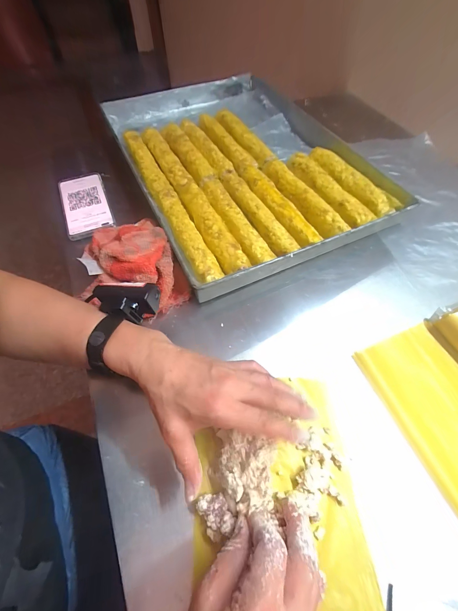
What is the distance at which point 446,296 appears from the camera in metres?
0.382

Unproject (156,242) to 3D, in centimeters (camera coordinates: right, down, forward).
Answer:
(-10.2, -8.8, 36.6)

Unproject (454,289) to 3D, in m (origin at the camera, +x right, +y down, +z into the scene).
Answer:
(0.336, -0.023, 0.388)

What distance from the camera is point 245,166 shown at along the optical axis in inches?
19.38

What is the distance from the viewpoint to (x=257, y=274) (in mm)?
376

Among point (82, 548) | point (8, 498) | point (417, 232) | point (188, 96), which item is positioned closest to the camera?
point (8, 498)

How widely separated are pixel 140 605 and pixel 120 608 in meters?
0.147

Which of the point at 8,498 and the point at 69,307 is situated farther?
the point at 69,307

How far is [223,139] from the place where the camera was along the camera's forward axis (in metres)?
0.534

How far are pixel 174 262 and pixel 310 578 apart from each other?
0.340 metres

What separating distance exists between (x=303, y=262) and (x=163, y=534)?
0.377 metres

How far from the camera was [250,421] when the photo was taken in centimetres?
22.4

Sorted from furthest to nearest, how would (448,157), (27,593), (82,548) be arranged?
(448,157) → (82,548) → (27,593)

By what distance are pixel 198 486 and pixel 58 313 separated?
0.220 meters

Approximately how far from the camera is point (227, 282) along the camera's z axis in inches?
13.95

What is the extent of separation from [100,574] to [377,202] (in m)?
0.666

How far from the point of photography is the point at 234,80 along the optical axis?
652mm

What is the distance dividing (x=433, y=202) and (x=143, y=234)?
526 mm

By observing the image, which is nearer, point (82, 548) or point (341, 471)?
point (341, 471)

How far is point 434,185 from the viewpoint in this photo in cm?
50.8

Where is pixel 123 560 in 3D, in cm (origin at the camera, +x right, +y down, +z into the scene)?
(-9.8, 23.5, 24.0)

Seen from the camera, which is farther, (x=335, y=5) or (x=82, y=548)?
(x=335, y=5)

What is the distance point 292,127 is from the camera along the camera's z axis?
0.593 m
